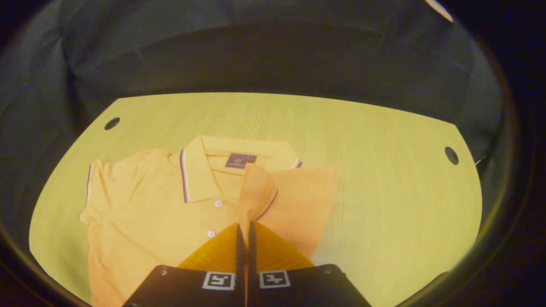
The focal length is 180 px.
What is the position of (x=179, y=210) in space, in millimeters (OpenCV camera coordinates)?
(-116, 84, 194)

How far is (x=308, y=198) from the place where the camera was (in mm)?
208

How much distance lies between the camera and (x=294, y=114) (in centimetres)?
35.0

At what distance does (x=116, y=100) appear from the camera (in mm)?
461

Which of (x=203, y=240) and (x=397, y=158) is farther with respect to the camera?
(x=397, y=158)

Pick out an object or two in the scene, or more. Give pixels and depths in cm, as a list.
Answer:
- light wood-grain worktop [377,177]: 24.2 cm

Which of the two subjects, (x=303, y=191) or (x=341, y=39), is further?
(x=341, y=39)

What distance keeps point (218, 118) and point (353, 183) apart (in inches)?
11.10

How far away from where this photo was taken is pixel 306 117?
344mm

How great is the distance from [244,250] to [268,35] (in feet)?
1.29

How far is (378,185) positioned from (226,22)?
17.22 inches

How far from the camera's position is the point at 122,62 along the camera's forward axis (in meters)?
0.33

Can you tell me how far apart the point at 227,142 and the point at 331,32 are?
32.5 centimetres

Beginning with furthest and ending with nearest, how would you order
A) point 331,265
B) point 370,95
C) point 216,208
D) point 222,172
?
point 370,95, point 222,172, point 216,208, point 331,265

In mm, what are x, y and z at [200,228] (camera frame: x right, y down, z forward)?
(-82, 103, 181)

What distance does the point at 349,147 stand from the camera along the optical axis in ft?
0.94

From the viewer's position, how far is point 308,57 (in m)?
0.32

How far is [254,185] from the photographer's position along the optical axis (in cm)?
19.1
